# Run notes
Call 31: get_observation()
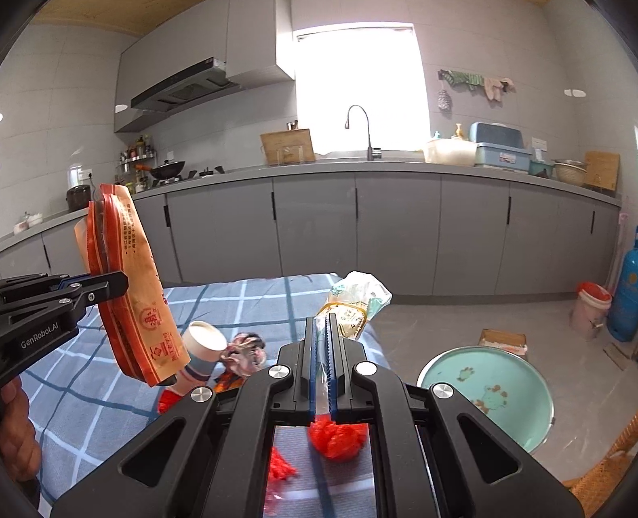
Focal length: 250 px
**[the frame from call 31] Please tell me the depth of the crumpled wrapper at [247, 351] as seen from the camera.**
I'd say 27.6 centimeters.

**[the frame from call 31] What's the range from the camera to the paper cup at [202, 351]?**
The depth is 24.4 centimeters.

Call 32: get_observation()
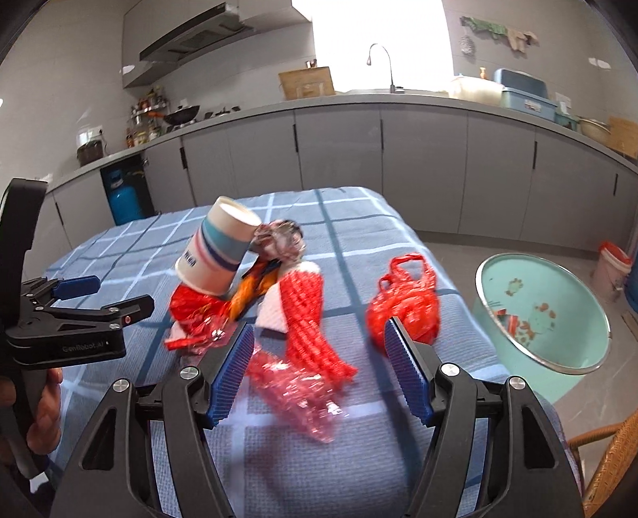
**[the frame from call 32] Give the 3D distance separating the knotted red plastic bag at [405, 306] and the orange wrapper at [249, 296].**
Around 15.3 centimeters.

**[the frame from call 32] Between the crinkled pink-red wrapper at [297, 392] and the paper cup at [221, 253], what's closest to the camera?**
The crinkled pink-red wrapper is nearer the lens.

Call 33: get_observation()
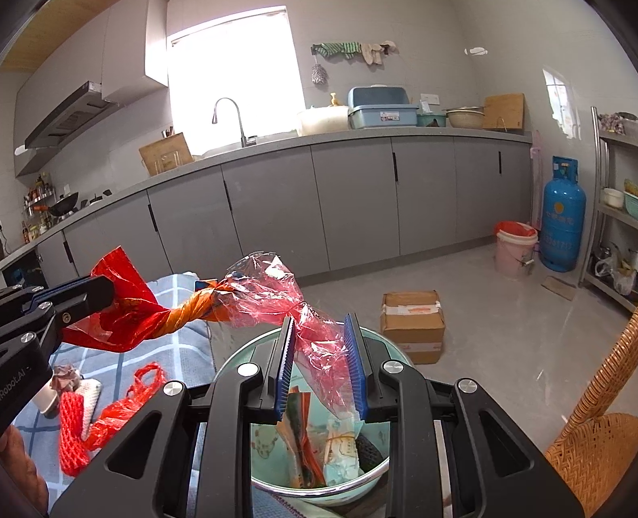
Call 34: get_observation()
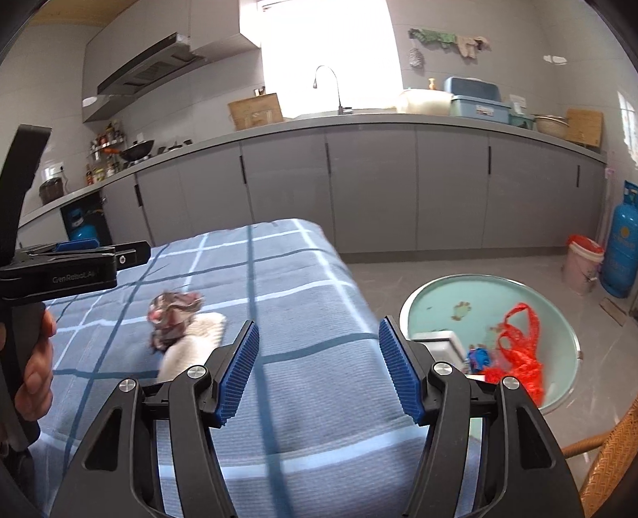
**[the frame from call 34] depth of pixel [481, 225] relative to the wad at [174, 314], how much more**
Pixel [481, 225] is 93.3 centimeters farther back.

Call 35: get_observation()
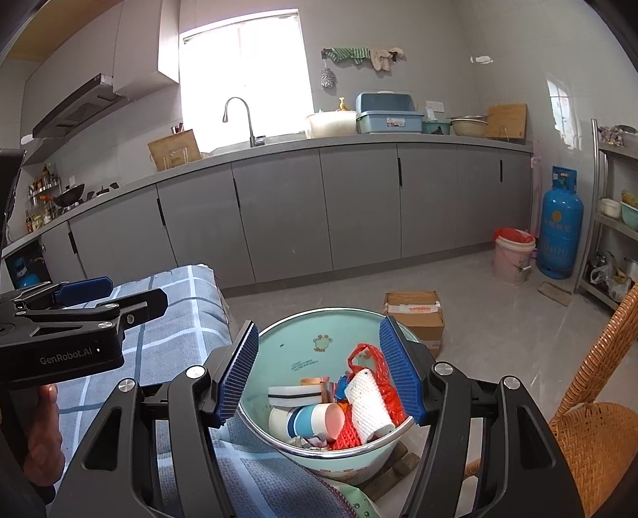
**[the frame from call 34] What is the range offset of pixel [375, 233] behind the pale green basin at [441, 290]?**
Pixel [375, 233] is farther by 94.9 centimeters.

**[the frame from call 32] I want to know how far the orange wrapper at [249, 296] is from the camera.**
About 24.5 centimeters from the camera.

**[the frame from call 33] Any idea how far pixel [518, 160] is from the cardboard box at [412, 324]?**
Around 147.6 centimeters.

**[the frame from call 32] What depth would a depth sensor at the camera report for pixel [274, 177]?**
That's 130.9 centimeters.

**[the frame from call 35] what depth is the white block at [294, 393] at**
It's about 27.8 centimeters away.

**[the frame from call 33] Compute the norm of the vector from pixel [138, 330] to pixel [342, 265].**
Estimated: 123.4 centimeters.

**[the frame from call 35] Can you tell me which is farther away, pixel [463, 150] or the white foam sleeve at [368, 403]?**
Pixel [463, 150] is the farther one.

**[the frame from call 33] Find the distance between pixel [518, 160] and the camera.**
I'd say 120.7 centimeters.

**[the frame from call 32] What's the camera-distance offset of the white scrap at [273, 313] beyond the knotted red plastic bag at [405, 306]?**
Estimated 4.5 centimeters.

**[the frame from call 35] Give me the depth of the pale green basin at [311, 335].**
Depth: 35.3 centimeters.

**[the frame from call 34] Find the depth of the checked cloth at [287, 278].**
Its depth is about 33.2 centimeters.

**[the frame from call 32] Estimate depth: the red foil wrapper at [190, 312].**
I'd estimate 20.5 centimeters.

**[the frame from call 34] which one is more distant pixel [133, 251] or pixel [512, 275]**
It would be pixel [512, 275].

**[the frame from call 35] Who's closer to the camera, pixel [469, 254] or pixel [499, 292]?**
Going with pixel [499, 292].

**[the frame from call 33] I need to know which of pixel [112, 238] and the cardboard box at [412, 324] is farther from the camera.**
Pixel [112, 238] is deeper.

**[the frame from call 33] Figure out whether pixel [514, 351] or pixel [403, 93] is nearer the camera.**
It looks like pixel [514, 351] is nearer.

